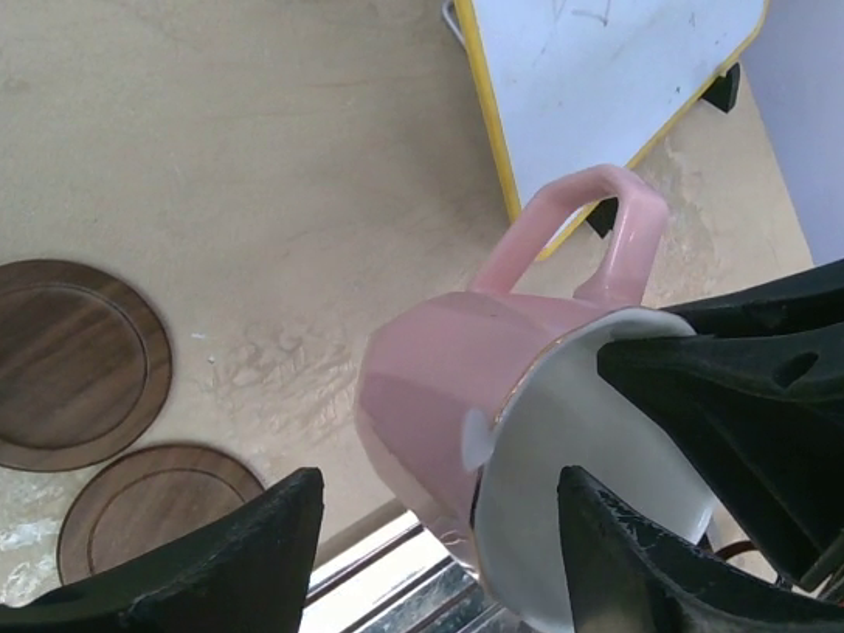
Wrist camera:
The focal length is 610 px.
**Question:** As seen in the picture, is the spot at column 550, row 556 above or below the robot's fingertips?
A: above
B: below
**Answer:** B: below

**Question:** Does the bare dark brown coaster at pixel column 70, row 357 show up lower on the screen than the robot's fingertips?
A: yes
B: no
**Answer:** B: no

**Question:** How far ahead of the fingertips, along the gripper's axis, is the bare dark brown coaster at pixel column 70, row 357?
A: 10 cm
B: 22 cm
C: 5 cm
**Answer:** A: 10 cm

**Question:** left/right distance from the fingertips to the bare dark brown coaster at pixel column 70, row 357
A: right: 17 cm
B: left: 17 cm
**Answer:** B: left: 17 cm

